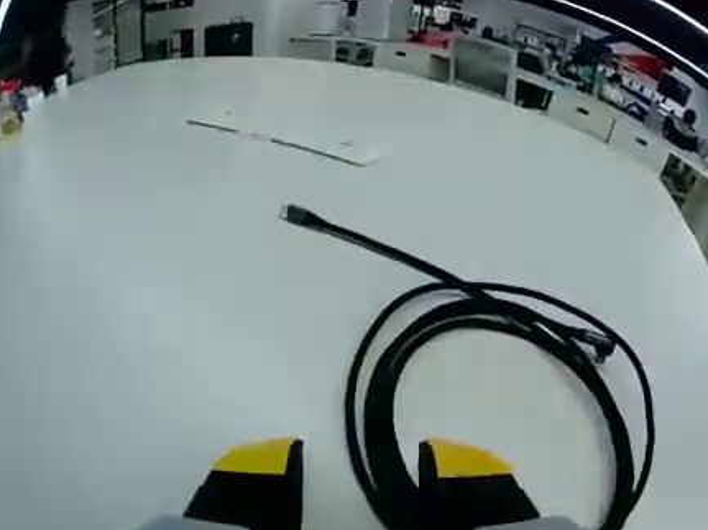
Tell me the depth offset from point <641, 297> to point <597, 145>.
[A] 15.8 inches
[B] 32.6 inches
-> A
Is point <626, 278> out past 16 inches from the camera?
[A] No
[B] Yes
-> A
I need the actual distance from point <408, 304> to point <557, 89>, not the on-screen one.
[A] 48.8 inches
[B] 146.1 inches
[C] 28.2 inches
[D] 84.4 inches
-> D
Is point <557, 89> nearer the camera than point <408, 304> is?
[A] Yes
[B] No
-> B
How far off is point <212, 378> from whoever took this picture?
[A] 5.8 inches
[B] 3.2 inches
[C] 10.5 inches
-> A
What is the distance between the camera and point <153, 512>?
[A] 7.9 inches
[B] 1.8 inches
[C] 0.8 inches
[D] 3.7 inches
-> D
